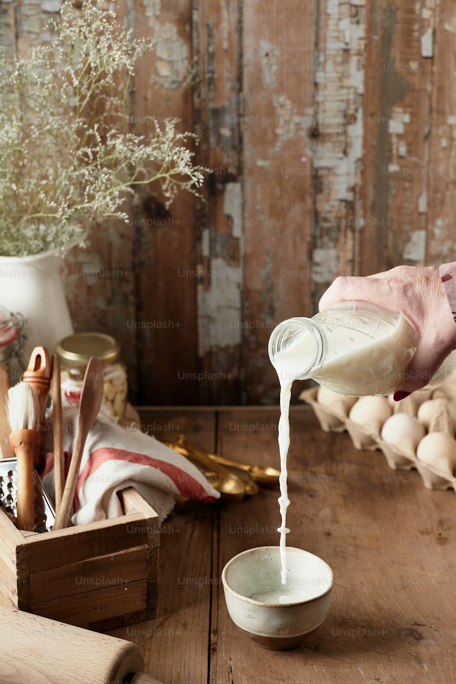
<question>How wide is the glass jar with gold lid at (78, 365) from the gripper's point of view, in inches?</question>
<answer>3.2</answer>
<question>How wide must the gripper open to fit around the speckled bowl at (268, 578), in inches?</question>
<answer>3.7</answer>
<question>Could you tell me how far apart the speckled bowl at (268, 578) and the kitchen towel at (123, 470) really are, in inches?</question>
<answer>6.9</answer>
<question>The glass jar with gold lid at (78, 365) and the speckled bowl at (268, 578): which of them is farther from the lens?</question>
<answer>glass jar with gold lid</answer>
